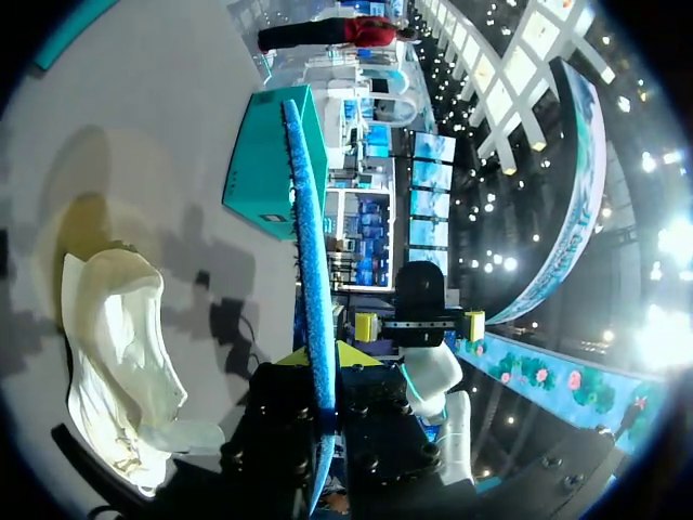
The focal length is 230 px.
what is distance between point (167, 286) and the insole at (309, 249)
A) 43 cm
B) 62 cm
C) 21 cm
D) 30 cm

D)

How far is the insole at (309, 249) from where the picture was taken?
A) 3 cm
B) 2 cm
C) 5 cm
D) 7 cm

D)

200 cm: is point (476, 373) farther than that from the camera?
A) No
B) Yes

B)

